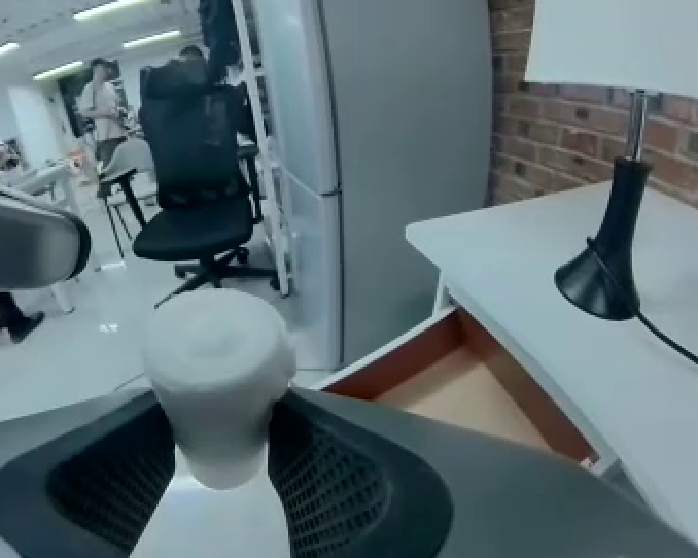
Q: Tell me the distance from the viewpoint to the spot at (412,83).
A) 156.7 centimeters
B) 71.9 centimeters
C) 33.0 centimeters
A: B
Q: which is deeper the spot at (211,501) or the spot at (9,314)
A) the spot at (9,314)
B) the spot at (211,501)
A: A
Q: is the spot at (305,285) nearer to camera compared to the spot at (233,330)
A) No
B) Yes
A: A
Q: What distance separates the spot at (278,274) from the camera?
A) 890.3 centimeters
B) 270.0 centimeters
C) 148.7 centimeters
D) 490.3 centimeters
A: C
